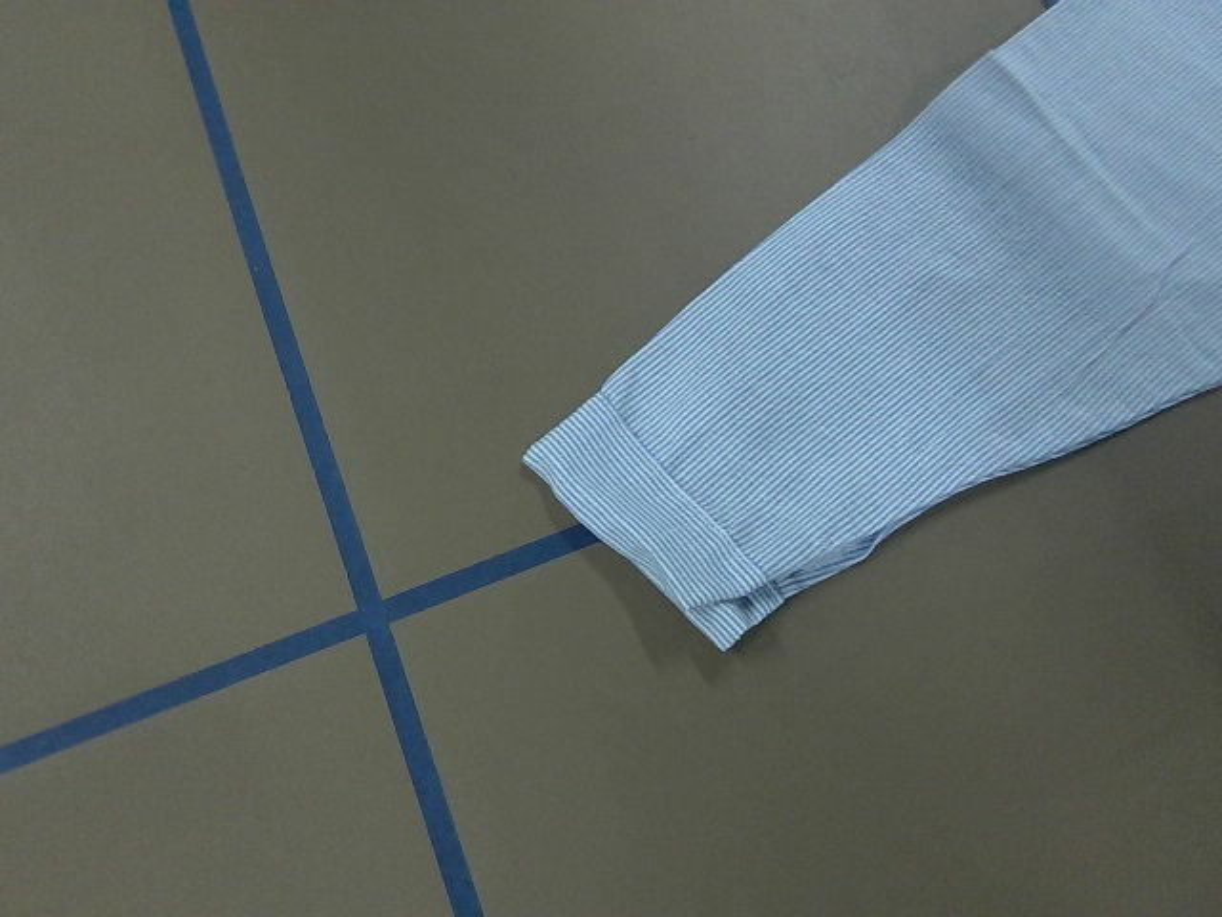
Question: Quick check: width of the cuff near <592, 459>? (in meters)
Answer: The true width of the cuff near <592, 459> is 0.036 meters.

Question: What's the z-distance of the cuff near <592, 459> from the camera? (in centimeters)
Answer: The cuff near <592, 459> has a depth from the camera of 36.3 centimeters.

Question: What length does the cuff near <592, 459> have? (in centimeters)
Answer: The length of the cuff near <592, 459> is about 11.2 centimeters.

